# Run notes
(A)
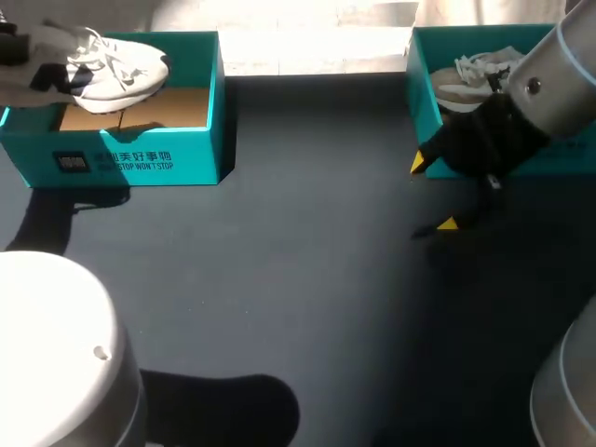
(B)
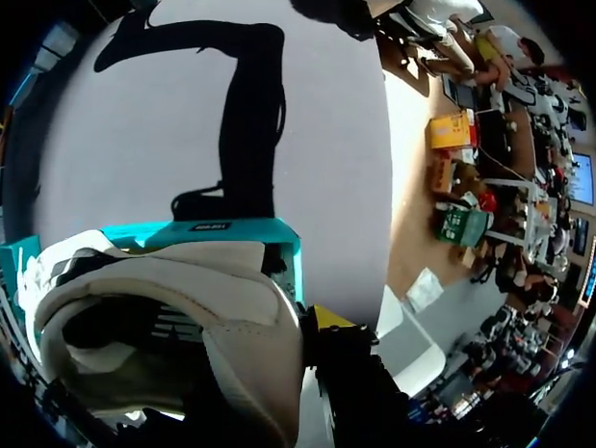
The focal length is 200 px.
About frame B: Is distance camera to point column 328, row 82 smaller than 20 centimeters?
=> No
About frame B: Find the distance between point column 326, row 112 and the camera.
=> Around 34.0 centimeters
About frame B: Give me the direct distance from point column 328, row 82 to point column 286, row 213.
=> Around 27.4 centimeters
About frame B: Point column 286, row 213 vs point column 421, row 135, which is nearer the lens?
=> Point column 286, row 213
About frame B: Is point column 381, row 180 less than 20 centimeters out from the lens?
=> No
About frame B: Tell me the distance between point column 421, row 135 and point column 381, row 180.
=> Around 125.8 centimeters
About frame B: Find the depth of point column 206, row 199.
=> Around 32.3 centimeters
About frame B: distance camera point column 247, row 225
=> Around 27.4 centimeters
